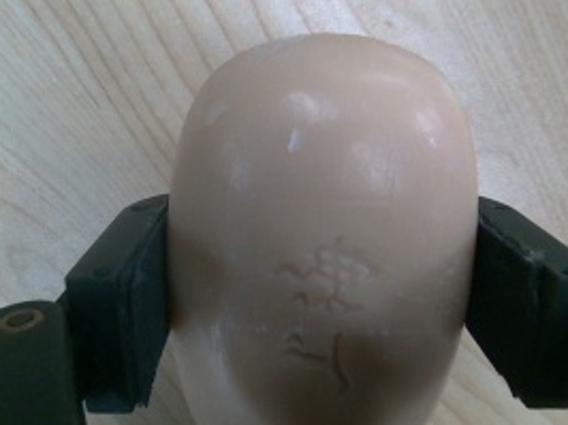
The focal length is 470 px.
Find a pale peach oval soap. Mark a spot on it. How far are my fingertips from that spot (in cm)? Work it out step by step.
Where the fingertips would meet: at (324, 240), depth ≈ 11.2 cm
Pale peach oval soap: at (323, 197), depth ≈ 7.3 cm
Forward = object depth - fingertip depth = 7.3 - 11.2 = -3.9 cm
Right of the fingertips ≈ -0.3 cm
Down from the fingertips ≈ -0.9 cm
Total distance = sqrt(forward^2 + right^2 + down^2) = sqrt((-3.9)^2 + (-0.3)^2 + (-0.9)^2) = 4.0 cm
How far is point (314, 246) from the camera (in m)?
0.07
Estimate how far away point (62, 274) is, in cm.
13.0
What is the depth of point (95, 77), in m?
0.12
